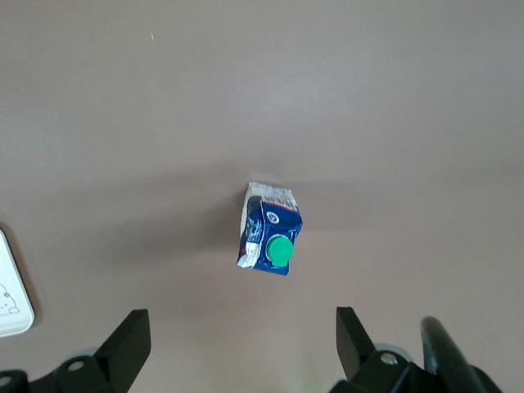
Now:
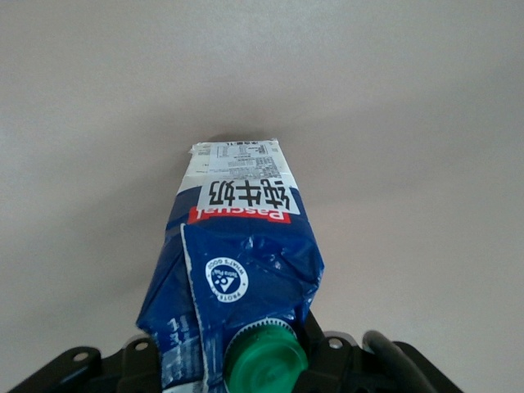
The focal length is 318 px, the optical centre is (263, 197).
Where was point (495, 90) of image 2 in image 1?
[408, 186]
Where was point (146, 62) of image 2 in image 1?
[238, 139]
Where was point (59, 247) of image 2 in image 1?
[161, 221]
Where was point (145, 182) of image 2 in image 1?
[219, 196]
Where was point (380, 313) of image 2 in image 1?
[333, 306]
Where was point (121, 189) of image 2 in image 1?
[206, 197]
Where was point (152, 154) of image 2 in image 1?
[227, 182]
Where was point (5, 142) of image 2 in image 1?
[157, 161]
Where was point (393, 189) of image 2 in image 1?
[349, 228]
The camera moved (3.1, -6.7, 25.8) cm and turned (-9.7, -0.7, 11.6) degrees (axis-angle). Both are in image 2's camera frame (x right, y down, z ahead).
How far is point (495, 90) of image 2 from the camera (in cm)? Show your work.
Match in image 1: (408, 186)
Lens distortion: small
Corrected for the turn = (408, 186) rotated by (9.7, 0.7, -11.6) degrees = (406, 101)
Disparity in x = 406 - 495 = -89 px
Pixels from centre = 406 - 263 = 143 px
Depth = (focal length · move right - pixels from centre · move ahead) / disparity = (318 · 3.1 - 143 · 25.8) / (-89) = (985.8 - 3689.4) / (-89) = -2703.6 / (-89) = 30.4 cm
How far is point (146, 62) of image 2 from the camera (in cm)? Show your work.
Match in image 1: (238, 139)
Lens distortion: small
Corrected for the turn = (238, 139) rotated by (9.7, 0.7, -11.6) degrees = (224, 88)
Disparity in x = 224 - 146 = 78 px
Pixels from centre = 224 - 263 = -39 px
Depth = (focal length · move right - pixels from centre · move ahead) / disparity = (318 · 3.1 - (-39) · 25.8) / 78 = (985.8 - (-1006.2)) / 78 = 1992 / 78 = 25.5 cm
